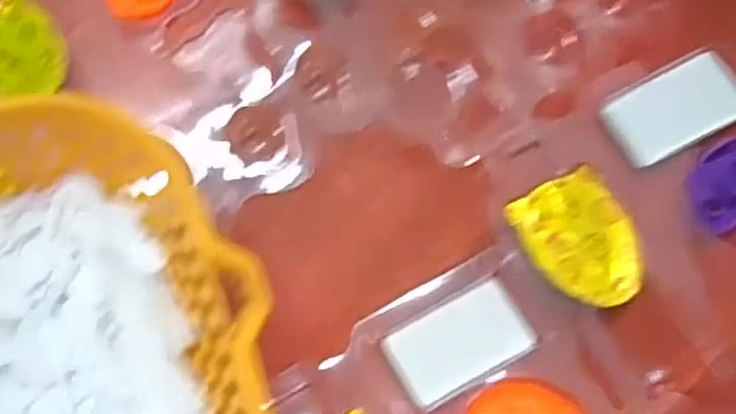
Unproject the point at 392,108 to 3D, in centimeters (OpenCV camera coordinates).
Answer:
(0.8, -4.3, 32.6)

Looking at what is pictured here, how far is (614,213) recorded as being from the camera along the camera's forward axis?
312mm

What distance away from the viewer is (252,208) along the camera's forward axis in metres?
0.301

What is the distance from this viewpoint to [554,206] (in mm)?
310

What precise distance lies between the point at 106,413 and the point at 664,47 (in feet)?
0.872

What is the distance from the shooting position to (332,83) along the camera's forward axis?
0.321m

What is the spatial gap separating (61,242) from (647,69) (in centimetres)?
24.6

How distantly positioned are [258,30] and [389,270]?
11.8 cm

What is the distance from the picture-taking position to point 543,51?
333 millimetres

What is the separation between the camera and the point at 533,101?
33.1 cm

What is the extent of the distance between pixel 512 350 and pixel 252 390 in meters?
0.127

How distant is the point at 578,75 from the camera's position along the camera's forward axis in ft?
1.091

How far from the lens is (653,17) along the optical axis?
337 millimetres

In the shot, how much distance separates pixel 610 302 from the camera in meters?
0.302

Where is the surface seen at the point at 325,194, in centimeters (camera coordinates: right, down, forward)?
(-2.0, -0.5, 31.3)

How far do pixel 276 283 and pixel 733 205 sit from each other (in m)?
0.186

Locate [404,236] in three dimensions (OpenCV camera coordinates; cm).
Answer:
(1.3, 1.2, 31.8)
